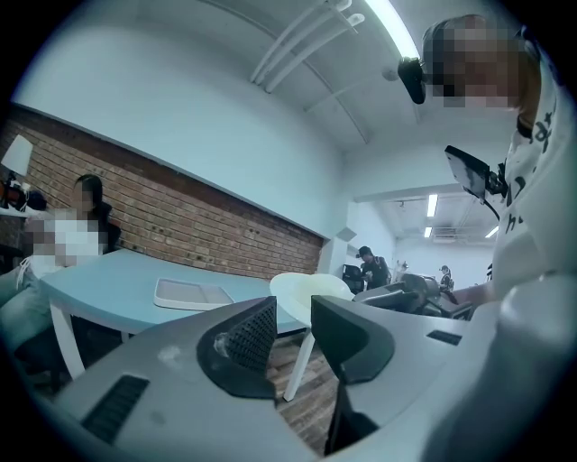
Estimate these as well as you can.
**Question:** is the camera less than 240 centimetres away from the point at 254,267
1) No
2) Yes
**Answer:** 2

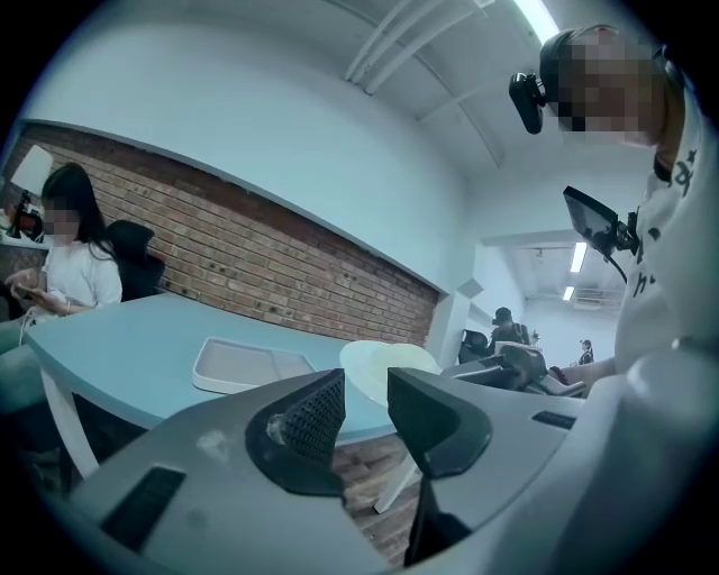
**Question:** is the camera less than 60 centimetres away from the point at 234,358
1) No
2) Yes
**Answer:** 2

